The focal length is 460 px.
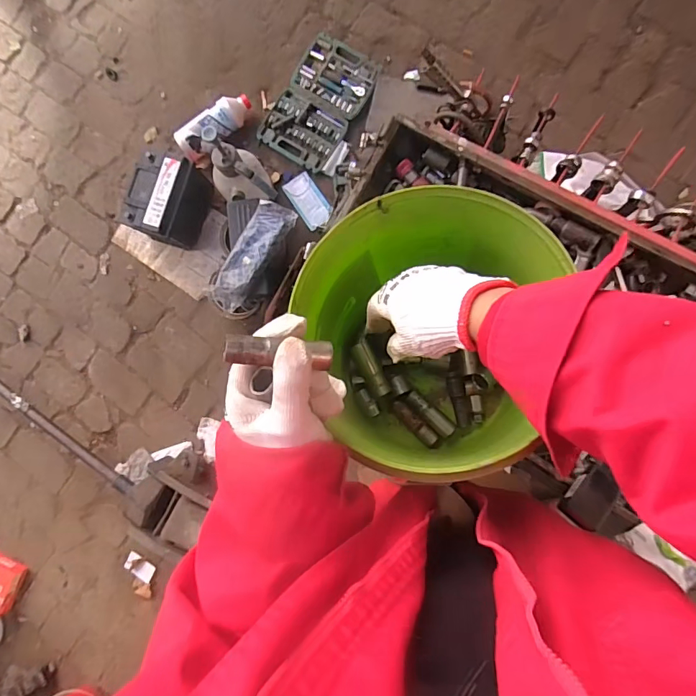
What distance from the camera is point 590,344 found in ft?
0.868

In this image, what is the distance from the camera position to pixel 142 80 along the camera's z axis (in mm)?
1447

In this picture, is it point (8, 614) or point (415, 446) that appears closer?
point (415, 446)

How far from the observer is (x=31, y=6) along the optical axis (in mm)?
1508

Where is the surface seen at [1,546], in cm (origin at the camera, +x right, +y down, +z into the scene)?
(-106.6, 61.0, 140.2)

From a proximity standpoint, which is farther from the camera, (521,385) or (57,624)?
(57,624)

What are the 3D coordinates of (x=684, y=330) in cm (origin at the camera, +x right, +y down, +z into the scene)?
(18.3, -1.0, 24.8)

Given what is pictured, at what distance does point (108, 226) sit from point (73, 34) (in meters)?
0.655

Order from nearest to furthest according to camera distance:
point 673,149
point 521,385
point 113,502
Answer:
point 521,385 → point 673,149 → point 113,502

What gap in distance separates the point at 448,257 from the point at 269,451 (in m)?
0.319

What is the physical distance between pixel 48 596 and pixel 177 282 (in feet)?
3.401

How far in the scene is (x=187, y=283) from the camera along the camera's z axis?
142.0 centimetres

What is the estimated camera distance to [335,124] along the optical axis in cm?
133.6

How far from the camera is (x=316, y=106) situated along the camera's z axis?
134.7cm

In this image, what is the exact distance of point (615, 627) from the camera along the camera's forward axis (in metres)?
0.253

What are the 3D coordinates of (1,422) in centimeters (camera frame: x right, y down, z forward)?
(-108.4, 23.3, 142.5)

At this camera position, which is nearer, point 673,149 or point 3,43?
point 673,149

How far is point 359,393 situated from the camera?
614 mm

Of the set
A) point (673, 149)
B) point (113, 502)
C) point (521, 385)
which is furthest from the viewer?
point (113, 502)

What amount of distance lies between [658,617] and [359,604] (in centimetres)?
16.8

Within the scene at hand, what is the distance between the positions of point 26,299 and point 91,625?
104.3 cm

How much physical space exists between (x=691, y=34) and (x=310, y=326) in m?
1.459

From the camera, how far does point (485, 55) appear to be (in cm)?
131.2
